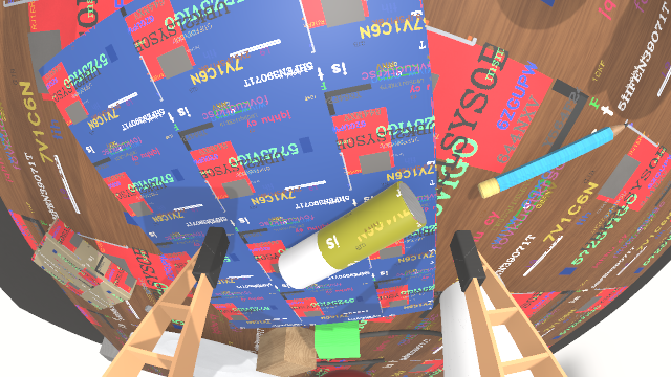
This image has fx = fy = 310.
Operator: By how much does the camera's distance to the box seen at (82, 267) exceed its distance to the pencil seen at (548, 161)?
A) 3.6 in B) 1.9 in C) 6.8 in
Robot: B
Operator: distance camera the book seen at (262, 139)
A) 2.6 in B) 4.5 in
Robot: B
Operator: Estimate, in the real 3D scene, the distance from the battery seen at (353, 237) to the pencil seen at (548, 161).
A) 9.8 in B) 19.4 in C) 4.9 in
Robot: C
Operator: what is distance of the spot at (99, 303) to the camera
A) 36.5 in B) 9.6 in C) 15.0 in D) 23.4 in
Robot: B
Operator: Depth comparison between the spot at (267, 207) and the plate seen at (214, 358): which is farther?
A) the spot at (267, 207) B) the plate seen at (214, 358)
Robot: B
Operator: what depth is the block seen at (337, 340) at
A) 9.2 in B) 19.1 in
Robot: A
Operator: How much distance separates the camera from the battery seen at (353, 237)?
A) 7.9 in B) 4.9 in
Robot: B
